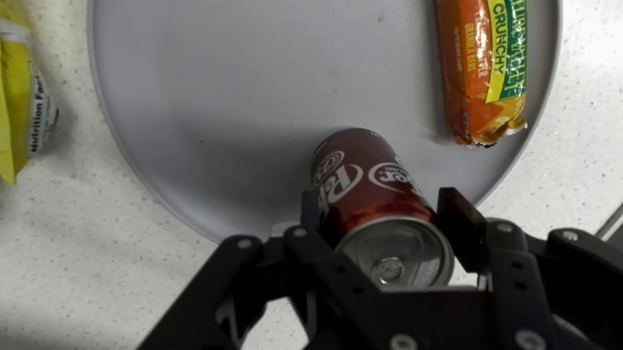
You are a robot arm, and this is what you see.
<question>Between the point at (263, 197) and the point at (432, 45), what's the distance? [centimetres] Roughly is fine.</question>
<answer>15 cm</answer>
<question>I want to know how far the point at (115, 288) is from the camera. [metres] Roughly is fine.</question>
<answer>Its depth is about 0.27 m.</answer>
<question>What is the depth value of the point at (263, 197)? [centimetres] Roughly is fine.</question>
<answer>I'd estimate 25 cm.</answer>
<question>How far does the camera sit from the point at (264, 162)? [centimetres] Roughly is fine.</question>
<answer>About 24 cm.</answer>
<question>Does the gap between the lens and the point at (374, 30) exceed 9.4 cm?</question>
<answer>yes</answer>
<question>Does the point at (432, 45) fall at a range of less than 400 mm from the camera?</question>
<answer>yes</answer>
